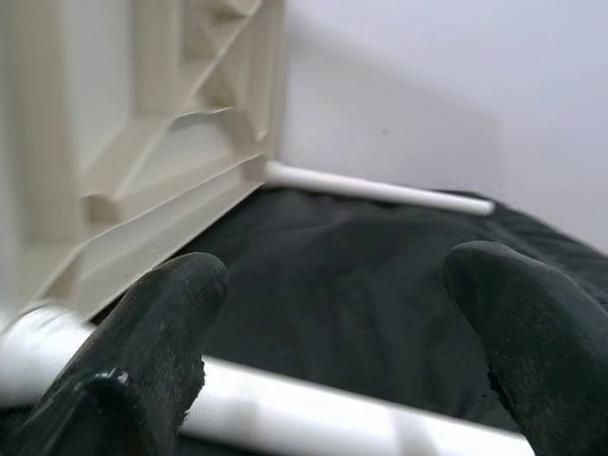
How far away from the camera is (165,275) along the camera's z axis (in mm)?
79

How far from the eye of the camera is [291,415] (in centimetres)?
19.2

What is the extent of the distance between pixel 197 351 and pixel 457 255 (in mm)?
66

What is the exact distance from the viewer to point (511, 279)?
0.250ft

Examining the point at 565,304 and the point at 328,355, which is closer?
the point at 565,304

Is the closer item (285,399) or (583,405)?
(583,405)

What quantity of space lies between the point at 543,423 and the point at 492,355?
0.017 m

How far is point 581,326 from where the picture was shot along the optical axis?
0.202 ft

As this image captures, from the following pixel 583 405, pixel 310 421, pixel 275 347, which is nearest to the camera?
pixel 583 405

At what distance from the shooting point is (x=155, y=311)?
0.224 ft

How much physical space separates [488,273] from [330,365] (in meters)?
0.184

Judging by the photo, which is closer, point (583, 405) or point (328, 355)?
point (583, 405)

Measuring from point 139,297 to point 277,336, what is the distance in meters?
0.214

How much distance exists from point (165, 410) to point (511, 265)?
0.071 meters

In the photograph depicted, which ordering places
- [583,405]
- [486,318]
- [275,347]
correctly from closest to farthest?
1. [583,405]
2. [486,318]
3. [275,347]

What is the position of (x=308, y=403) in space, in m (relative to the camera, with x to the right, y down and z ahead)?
(0.003, 0.096, 0.199)

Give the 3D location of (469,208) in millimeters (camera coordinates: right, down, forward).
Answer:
(301, -20, 693)

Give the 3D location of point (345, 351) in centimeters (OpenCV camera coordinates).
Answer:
(2.9, 9.0, 26.1)

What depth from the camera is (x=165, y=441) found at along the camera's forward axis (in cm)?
6.5

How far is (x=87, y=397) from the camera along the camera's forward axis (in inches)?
2.16

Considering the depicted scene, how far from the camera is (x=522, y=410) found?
0.233 ft

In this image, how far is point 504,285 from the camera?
0.254 feet

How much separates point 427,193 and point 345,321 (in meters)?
0.464
